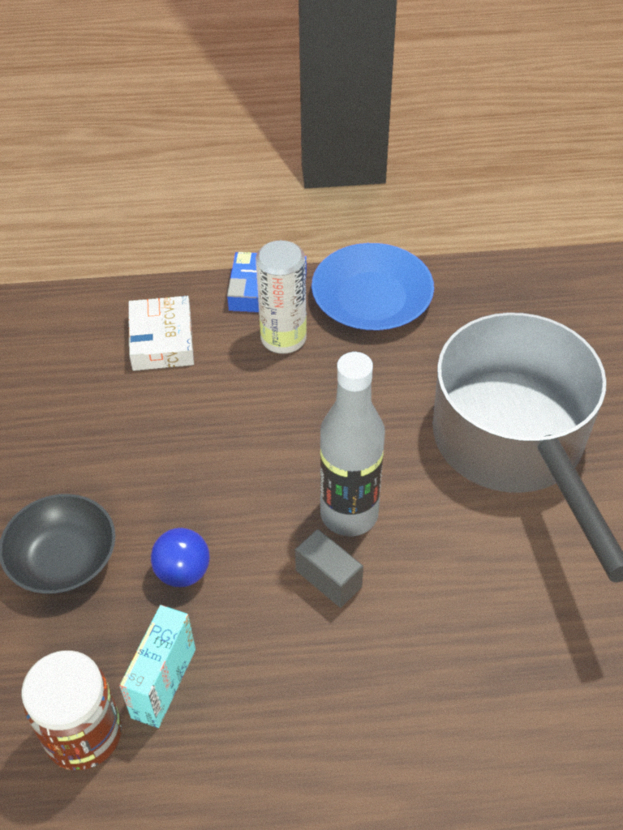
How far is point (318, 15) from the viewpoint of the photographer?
216.3 centimetres

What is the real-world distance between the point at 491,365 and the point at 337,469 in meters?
0.292

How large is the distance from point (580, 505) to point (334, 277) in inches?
18.19

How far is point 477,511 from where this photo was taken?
1.099 m

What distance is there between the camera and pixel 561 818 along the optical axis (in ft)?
2.977

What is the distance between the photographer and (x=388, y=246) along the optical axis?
1.310 metres

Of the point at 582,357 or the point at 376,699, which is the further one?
the point at 582,357

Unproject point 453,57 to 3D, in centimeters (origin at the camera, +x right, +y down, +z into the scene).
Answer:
(37.9, -95.1, 283.9)

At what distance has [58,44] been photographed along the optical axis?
113.78 inches

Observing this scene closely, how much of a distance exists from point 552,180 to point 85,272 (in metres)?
1.110

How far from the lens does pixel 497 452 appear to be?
3.485 feet

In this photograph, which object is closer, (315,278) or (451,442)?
(451,442)

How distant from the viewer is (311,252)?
93.86 inches

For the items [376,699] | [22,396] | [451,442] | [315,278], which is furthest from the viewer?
[315,278]

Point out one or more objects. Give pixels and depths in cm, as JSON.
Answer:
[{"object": "can", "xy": [281, 296], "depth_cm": 115.4}, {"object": "box", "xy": [158, 666], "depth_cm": 91.8}]

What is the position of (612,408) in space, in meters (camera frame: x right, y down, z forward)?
(0.333, -0.007, 1.180)

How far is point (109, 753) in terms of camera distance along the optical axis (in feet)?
3.064

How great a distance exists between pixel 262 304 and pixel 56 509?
1.032 ft
